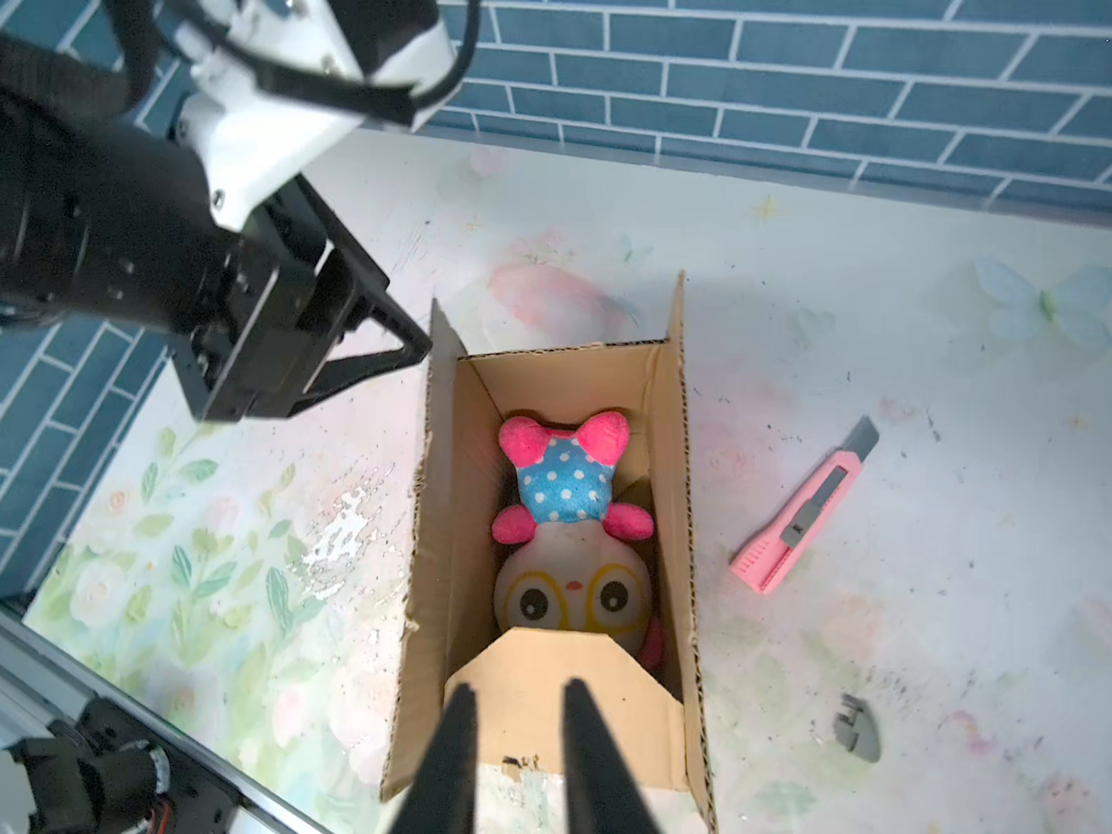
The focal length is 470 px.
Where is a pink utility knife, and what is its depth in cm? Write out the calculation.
Position in the image: (778, 545)
Edge pixels: (746, 582), (878, 434)
Apparent span = sqrt((878 - 746)^2 + (582 - 434)^2) = 198 px
Physical span ≈ 17.4 cm
Depth = focal length * physical span / apparent span = 470 * 17.4 / 198 = 41.3 cm
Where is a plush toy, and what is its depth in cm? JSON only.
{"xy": [574, 580], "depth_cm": 34.1}
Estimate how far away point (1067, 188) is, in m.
0.451
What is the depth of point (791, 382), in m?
0.447
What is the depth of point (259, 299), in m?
0.144
